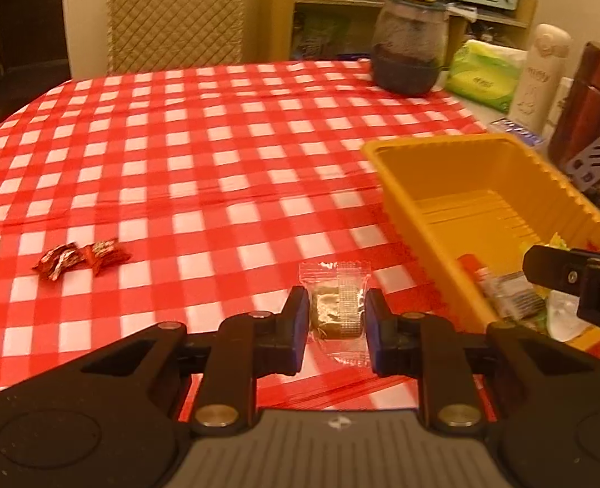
**Question:** what is distance of the surface at [348, 338] to the camera
Use centimetres. A rough figure will do.
**Answer:** around 15 cm

**Question:** How much is the distance from the surface at [79, 228] to the surface at [348, 338]? Use centimetres. A rough figure will do.
**Answer:** around 33 cm

**Question:** How far apart are the surface at [330, 73] and the surface at [571, 331] in real space, point to point? Use centimetres. A rough figure will do.
**Answer:** around 58 cm

